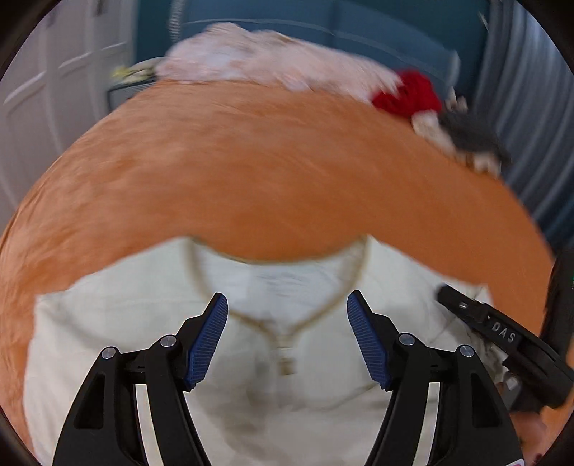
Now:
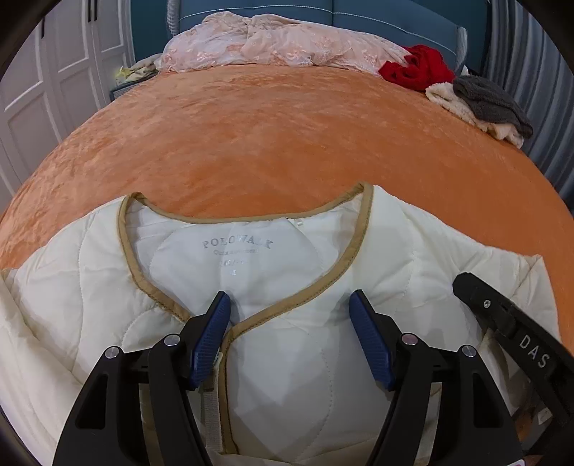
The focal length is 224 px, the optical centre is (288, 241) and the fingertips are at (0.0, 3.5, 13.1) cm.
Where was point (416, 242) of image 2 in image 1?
[400, 274]
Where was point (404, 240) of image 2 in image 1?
[392, 272]
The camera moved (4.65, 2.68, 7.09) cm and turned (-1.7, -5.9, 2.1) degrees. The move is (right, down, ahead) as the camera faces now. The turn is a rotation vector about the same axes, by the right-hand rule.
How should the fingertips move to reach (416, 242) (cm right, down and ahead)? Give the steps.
Match in image 1: (400, 274)
Lens distortion: too large to triangulate
Estimated depth ≈ 13.6 cm
Right of the camera ≈ 8.8 cm
Down from the camera ≈ 0.1 cm
Offset = (right, down, depth) − fingertips = (8.8, 0.1, 13.6) − (0.0, 3.5, 13.1) = (8.8, -3.4, 0.5) cm
Between the fingers? no
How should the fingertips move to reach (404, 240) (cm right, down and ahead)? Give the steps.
Match in image 1: (392, 272)
Lens distortion: too large to triangulate
Estimated depth ≈ 13.4 cm
Right of the camera ≈ 7.7 cm
Down from the camera ≈ -0.1 cm
Offset = (right, down, depth) − fingertips = (7.7, -0.1, 13.4) − (0.0, 3.5, 13.1) = (7.7, -3.6, 0.3) cm
Between the fingers? no
